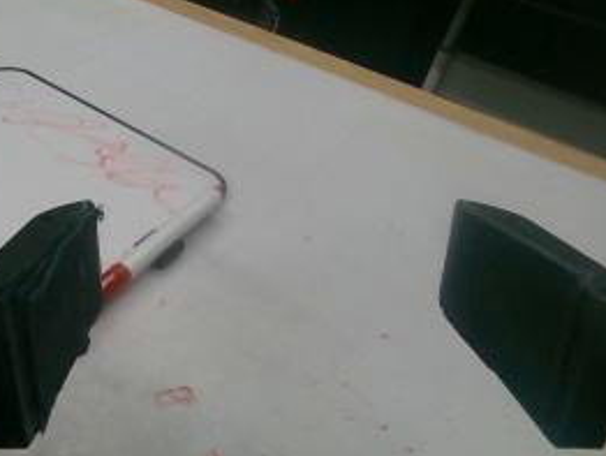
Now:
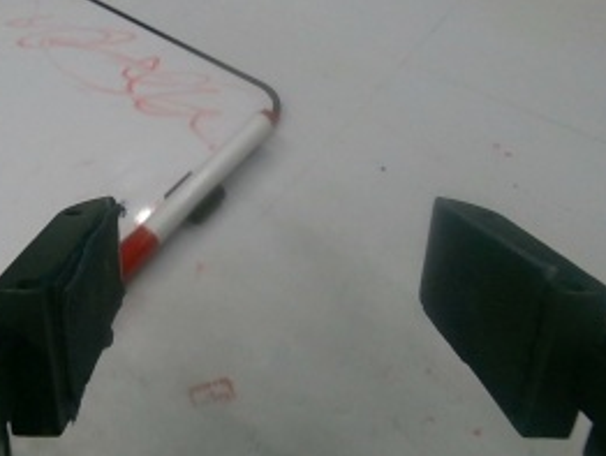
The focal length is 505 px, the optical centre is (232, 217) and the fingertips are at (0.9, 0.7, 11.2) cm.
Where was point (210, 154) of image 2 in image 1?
[171, 216]
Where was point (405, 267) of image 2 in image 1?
[329, 309]
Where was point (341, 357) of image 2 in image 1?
[281, 373]
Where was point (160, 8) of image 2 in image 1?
[127, 106]
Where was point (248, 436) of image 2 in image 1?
[206, 430]
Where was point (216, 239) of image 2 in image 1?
[176, 282]
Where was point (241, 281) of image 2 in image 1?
[198, 313]
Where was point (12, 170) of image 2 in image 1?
out of view
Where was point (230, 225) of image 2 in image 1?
[187, 272]
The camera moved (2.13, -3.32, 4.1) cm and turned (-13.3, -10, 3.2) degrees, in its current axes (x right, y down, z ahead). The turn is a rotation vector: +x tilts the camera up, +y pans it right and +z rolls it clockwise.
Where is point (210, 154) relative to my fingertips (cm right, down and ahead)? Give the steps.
Match in image 1: (171, 216)
Lens distortion: small
Corrected for the turn = (171, 216) rotated by (13.3, 10, -3.2) degrees = (256, 98)
Parallax in y = 98 − 154 = -56 px
Pixels from centre = 98 − 217 = -119 px
Depth = (focal length × move down − pixels from centre × move ahead) / parallax = (505 × (-3.32) − (-119) × 4.1) / (-56) = (-1676.6 − (-487.9)) / (-56) = -1188.7 / (-56) = 21.2 cm
Right of the camera = (x − centre x) × depth / focal length = (210 − 232) × 21.2 / 505 = -0.9 cm
Down from the camera = (y − centre y) × depth / focal length = (154 − 217) × 21.2 / 505 = -2.6 cm
Offset = (right, down, depth) − fingertips = (-0.9, -2.6, 21.2) − (0.9, 0.7, 11.2) = (-1.8, -3.3, 10.0) cm
Would closing now pinch that exact spot? no
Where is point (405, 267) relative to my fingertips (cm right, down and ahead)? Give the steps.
Match in image 1: (329, 309)
Lens distortion: small
Corrected for the turn = (329, 309) rotated by (13.3, 10, -3.2) degrees = (425, 184)
Parallax in y = 184 − 267 = -83 px
Pixels from centre = 184 − 217 = -33 px
Depth = (focal length × move down − pixels from centre × move ahead) / parallax = (505 × (-3.32) − (-33) × 4.1) / (-83) = (-1676.6 − (-135.3)) / (-83) = -1541.3 / (-83) = 18.6 cm
Right of the camera = (x − centre x) × depth / focal length = (405 − 232) × 18.6 / 505 = 6.4 cm
Down from the camera = (y − centre y) × depth / focal length = (267 − 217) × 18.6 / 505 = 1.8 cm
Offset = (right, down, depth) − fingertips = (6.4, 1.8, 18.6) − (0.9, 0.7, 11.2) = (5.5, 1.1, 7.4) cm
Would closing now pinch that exact spot? no
